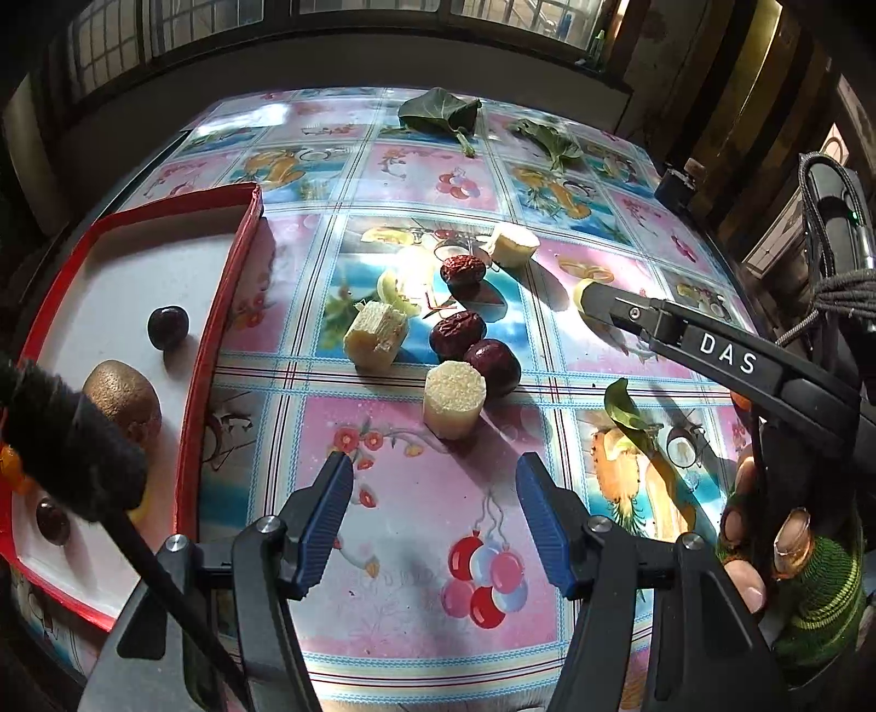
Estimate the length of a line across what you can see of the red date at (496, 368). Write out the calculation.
Actual size: about 3.0 cm
Edges: (479, 340), (510, 392)
Size in pixels = sqrt((510 - 479)^2 + (392 - 340)^2) = 61 px
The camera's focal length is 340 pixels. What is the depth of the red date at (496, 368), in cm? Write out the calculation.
Depth = focal length * actual size / size in pixels = 340 * 3.0 / 61 = 16.7 cm
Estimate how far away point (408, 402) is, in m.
0.168
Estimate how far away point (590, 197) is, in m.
0.318
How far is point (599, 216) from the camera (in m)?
0.298
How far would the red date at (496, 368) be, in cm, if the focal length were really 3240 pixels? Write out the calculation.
Depth = focal length * actual size / size in pixels = 3240 * 3.0 / 61 = 159.3 cm
